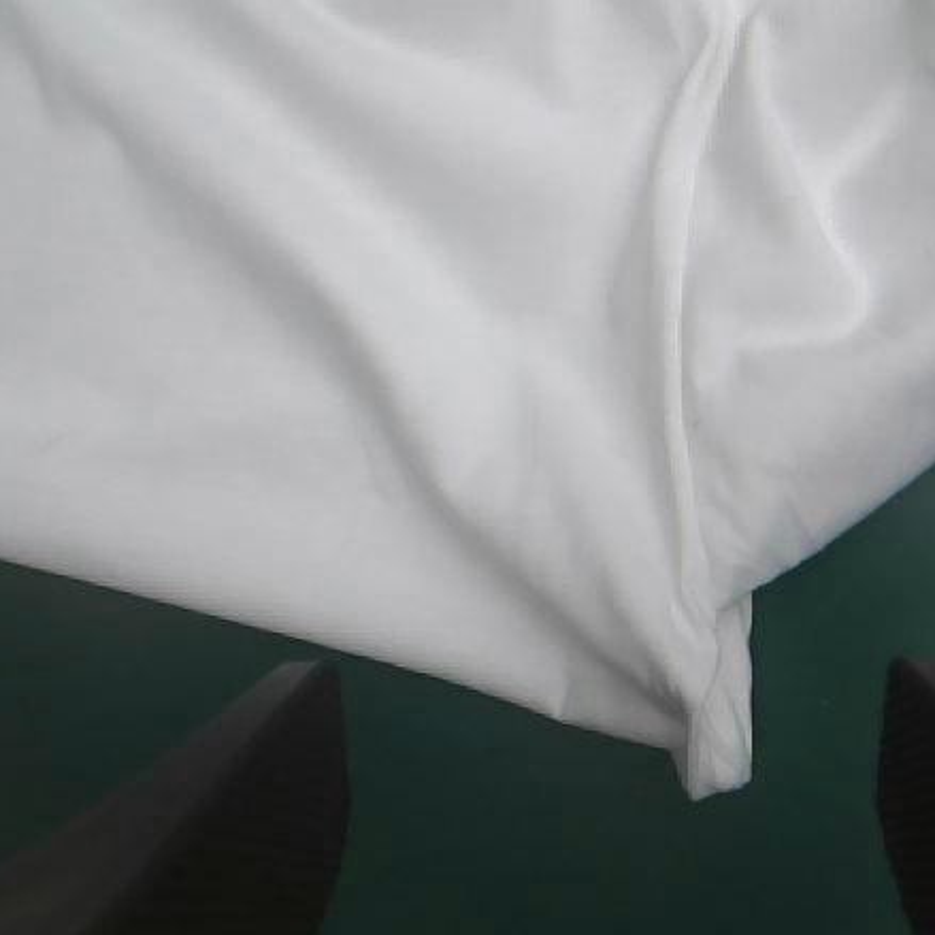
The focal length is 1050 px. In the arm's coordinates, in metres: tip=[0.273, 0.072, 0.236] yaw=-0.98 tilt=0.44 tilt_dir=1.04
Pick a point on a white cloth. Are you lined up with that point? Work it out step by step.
White cloth: pixel (448, 337)
Going straight down, the gripper lands at: (714, 603)
Error right in the picture ≈ -0.074 m
Error up in the picture ≈ 0.070 m
Picture right, in the arm's axes = (cos(yaw), sin(yaw)) = (cos(-0.98), sin(-0.98)) = (0.557, -0.830)
Picture up, in the arm's axes = (-sin(yaw), cos(yaw)) = (0.830, 0.557)
Move = error right * picture right + error up * picture up = -0.074 * (0.557, -0.830) + 0.070 * (0.830, 0.557) = (0.017, 0.100) m
New position = tip + move = (0.273, 0.072) + (0.017, 0.100) = (0.290, 0.172) m
Distance to move = sqrt(0.017^2 + 0.100^2) = 0.101 m
Lined up (within 0.02 m)? 0.101 >= 0.02, so no
